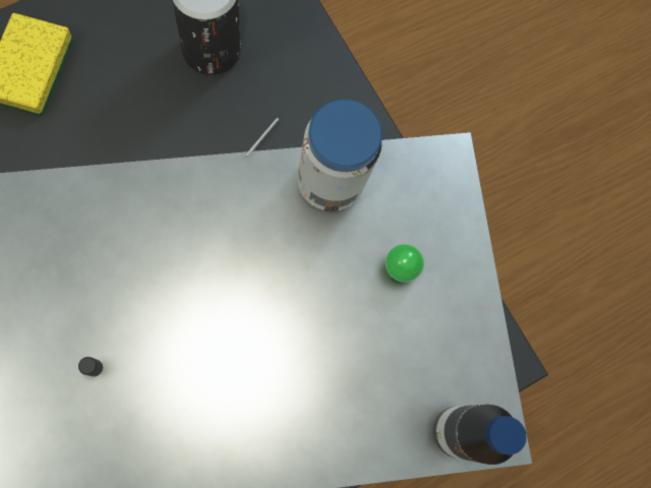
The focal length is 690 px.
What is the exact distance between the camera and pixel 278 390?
0.699m

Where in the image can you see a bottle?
(479, 433)

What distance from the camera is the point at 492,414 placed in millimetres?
596

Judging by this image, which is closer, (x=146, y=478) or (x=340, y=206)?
(x=146, y=478)

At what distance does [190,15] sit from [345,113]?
182 mm

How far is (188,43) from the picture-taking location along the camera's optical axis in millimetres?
719

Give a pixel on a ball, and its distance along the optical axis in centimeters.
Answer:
(404,262), 70.5 centimeters

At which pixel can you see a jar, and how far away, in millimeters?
(339,154), 626 millimeters

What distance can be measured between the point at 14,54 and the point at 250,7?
269 mm

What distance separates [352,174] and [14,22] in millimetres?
421

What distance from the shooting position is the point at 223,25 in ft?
2.255

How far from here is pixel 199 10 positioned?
66.3cm

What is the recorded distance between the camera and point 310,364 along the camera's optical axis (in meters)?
0.709

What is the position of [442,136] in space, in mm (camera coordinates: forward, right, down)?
(786, 132, -121)

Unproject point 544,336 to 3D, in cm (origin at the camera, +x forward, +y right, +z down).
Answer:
(172.0, 53.4, 22.5)

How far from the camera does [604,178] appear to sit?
1.839 m

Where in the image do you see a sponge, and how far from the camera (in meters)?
(26, 64), 0.736 meters

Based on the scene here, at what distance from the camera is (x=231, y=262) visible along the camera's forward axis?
2.384 feet

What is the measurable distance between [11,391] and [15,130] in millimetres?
281
